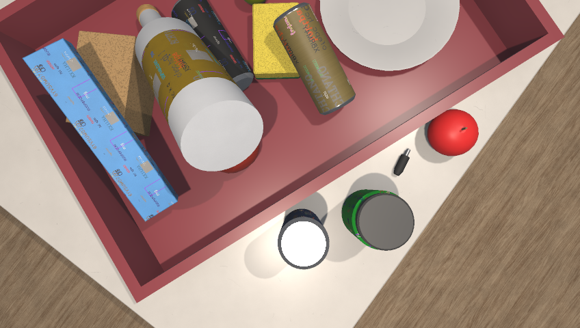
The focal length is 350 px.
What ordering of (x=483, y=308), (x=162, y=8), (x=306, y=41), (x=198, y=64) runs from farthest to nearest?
(x=483, y=308), (x=162, y=8), (x=306, y=41), (x=198, y=64)

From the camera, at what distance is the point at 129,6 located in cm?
50.5

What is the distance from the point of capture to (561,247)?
1.145 metres

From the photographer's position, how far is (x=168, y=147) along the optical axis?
0.491 m

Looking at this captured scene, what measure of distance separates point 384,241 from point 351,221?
0.136 feet

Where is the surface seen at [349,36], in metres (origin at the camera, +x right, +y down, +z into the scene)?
(0.083, -0.178, 0.485)

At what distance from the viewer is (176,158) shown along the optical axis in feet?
1.608

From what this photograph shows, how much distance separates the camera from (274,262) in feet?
1.580

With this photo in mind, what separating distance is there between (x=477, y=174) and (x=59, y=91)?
1186mm

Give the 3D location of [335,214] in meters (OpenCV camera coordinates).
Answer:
(0.063, 0.070, 0.484)

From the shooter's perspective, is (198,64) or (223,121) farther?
(198,64)

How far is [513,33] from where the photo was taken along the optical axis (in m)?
0.463

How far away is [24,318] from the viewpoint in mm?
1167

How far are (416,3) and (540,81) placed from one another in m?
0.962

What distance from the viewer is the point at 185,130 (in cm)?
28.0

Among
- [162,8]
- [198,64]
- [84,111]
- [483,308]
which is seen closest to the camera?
[198,64]

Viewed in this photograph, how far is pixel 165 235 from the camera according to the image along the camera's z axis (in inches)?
19.05

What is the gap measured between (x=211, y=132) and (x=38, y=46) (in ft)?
1.283

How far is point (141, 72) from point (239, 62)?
0.127 meters

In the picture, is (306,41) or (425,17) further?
(425,17)

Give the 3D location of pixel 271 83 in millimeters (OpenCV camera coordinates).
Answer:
(-27, -115, 494)

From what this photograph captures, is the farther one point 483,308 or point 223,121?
point 483,308

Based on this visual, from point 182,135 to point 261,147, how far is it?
21.2 cm
